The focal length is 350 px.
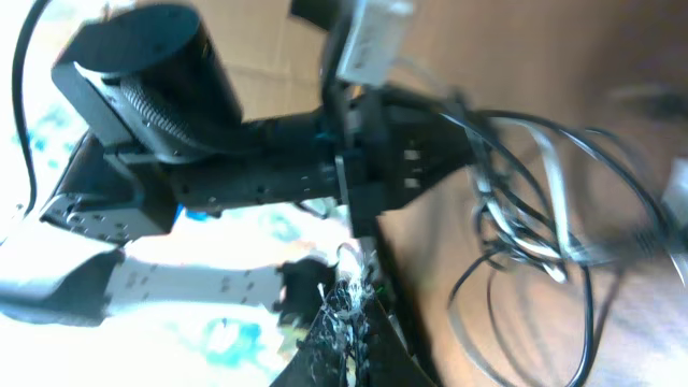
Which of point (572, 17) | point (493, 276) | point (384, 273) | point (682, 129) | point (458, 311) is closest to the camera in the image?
point (682, 129)

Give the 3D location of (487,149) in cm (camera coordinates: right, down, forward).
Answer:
(9.6, -2.8, 22.8)

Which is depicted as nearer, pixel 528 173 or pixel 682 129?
pixel 682 129

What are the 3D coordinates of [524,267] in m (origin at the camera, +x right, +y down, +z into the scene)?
(0.141, 0.058, 0.267)

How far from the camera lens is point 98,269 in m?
0.392

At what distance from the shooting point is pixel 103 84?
0.150m

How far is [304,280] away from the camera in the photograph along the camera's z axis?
1.450 ft

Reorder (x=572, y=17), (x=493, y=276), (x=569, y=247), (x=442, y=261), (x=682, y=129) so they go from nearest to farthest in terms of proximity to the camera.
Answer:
1. (x=682, y=129)
2. (x=569, y=247)
3. (x=572, y=17)
4. (x=493, y=276)
5. (x=442, y=261)

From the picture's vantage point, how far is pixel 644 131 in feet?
0.636

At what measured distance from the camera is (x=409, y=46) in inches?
22.16

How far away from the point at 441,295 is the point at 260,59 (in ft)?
2.247

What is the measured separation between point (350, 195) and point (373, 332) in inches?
4.95

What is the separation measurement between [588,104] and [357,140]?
0.164m

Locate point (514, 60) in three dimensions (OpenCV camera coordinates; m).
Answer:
(0.155, -0.117, 0.309)

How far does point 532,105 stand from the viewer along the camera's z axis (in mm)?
280

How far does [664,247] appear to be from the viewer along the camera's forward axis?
6.96 inches

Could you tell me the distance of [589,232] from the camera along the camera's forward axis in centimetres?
21.8

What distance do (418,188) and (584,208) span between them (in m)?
0.109

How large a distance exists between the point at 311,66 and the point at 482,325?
2.334 ft

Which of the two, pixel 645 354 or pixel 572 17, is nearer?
pixel 645 354

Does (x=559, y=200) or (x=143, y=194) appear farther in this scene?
(x=559, y=200)

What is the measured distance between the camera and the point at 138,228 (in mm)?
211

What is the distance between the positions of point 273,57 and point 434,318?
27.05 inches
